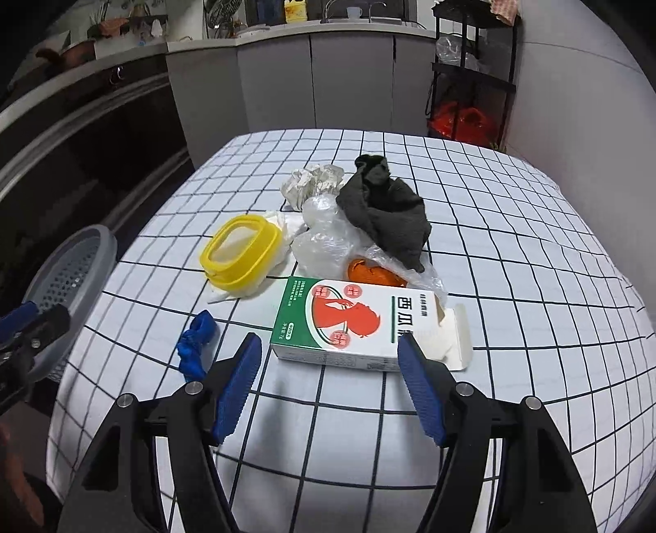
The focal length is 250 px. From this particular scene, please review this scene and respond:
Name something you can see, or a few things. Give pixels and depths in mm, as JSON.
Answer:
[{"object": "yellow lid", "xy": [242, 250], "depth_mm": 190}, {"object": "dark cloth", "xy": [390, 213], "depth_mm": 173}, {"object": "checked table", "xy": [513, 230], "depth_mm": 236}, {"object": "blue scrap", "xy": [195, 345], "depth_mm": 142}]

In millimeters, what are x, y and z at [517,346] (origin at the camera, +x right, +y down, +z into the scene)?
(145, 51, 149)

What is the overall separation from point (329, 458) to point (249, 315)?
0.379ft

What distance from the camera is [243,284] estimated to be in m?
0.182

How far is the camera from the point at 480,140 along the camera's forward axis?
0.646 meters

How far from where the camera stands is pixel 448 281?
0.635ft

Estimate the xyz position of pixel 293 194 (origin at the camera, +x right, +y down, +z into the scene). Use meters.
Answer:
(-0.038, -0.090, 0.252)

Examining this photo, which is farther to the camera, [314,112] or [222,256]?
[314,112]

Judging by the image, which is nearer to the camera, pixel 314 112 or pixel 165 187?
pixel 165 187

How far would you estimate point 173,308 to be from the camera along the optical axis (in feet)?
0.618

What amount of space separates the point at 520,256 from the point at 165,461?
0.355 m

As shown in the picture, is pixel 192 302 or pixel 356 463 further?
pixel 192 302

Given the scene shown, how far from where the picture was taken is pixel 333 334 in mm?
139

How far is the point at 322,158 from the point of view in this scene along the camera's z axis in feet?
1.169

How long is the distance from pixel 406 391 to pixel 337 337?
5.6cm

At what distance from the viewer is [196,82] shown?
60.3 centimetres

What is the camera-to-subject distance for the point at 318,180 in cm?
24.1

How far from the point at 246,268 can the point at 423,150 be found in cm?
36.8
